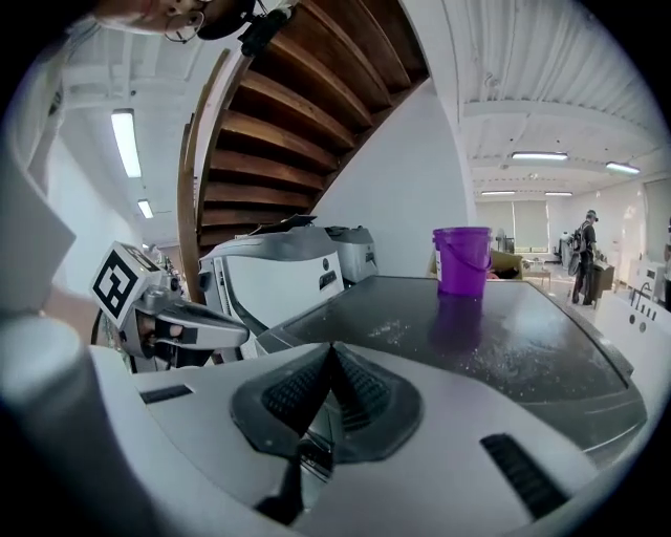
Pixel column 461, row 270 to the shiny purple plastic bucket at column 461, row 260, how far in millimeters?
25 mm.
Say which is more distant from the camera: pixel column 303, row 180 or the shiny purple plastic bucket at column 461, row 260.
Pixel column 303, row 180.
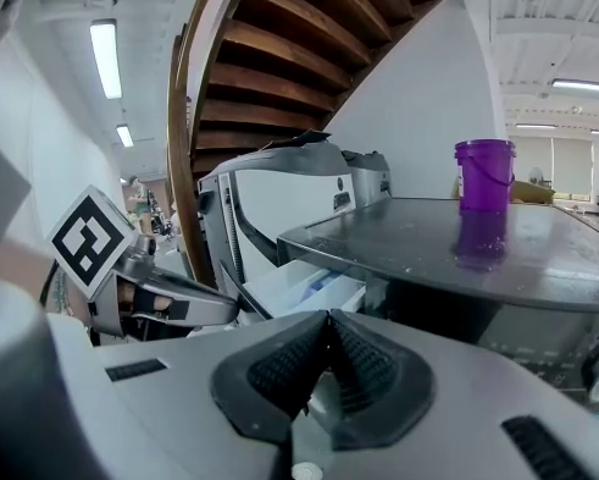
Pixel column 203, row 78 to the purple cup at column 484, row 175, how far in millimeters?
1378 mm.
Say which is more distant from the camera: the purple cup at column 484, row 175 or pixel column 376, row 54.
Pixel column 376, row 54.
